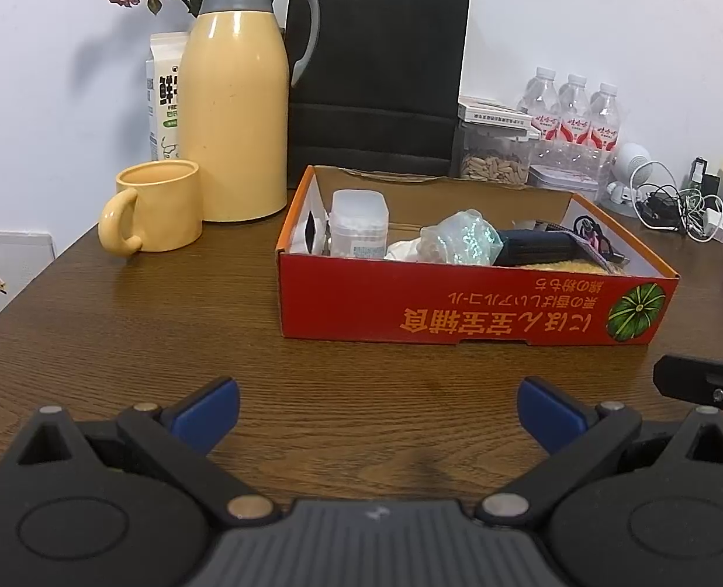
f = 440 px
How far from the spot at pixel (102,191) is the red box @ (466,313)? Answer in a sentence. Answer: Measured point to point, the red box @ (466,313) and the spot at pixel (102,191) are 760 millimetres apart.
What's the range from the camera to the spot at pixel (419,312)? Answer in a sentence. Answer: The depth of the spot at pixel (419,312) is 304 millimetres.
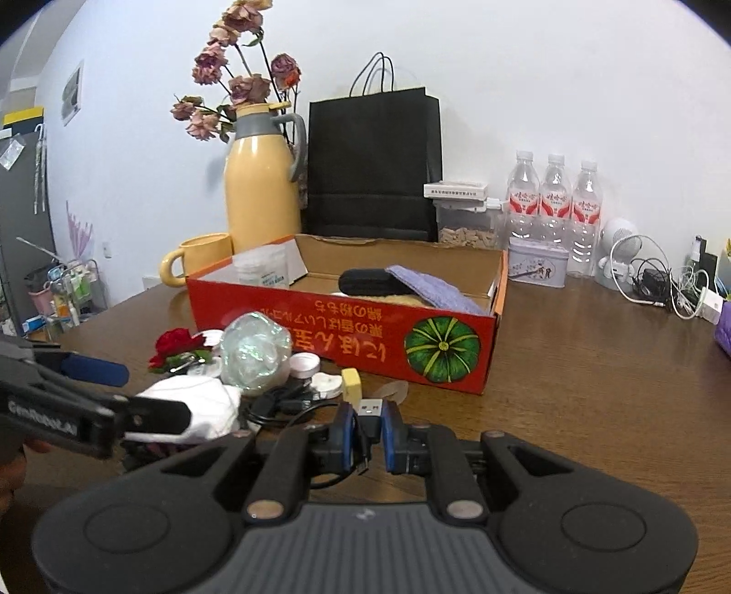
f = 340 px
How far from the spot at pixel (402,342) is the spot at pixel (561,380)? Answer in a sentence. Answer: Measured point to point, the spot at pixel (561,380) and the spot at pixel (402,342) are 153 millimetres apart.
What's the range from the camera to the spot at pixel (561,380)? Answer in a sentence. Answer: The depth of the spot at pixel (561,380) is 271 millimetres.
